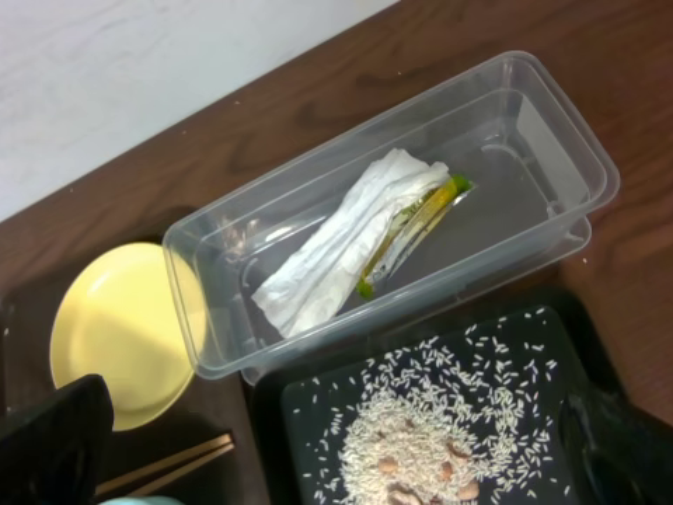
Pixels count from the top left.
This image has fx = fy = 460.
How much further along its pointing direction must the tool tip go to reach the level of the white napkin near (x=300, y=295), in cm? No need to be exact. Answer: 28 cm or so.
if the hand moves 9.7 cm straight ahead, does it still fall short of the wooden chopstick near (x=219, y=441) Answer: yes
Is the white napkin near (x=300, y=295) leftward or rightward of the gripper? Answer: Left, I think.
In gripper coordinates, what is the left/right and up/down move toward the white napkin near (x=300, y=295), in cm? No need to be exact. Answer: Go 3 cm to the left and 14 cm down.
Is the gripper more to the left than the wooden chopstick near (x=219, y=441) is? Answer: no
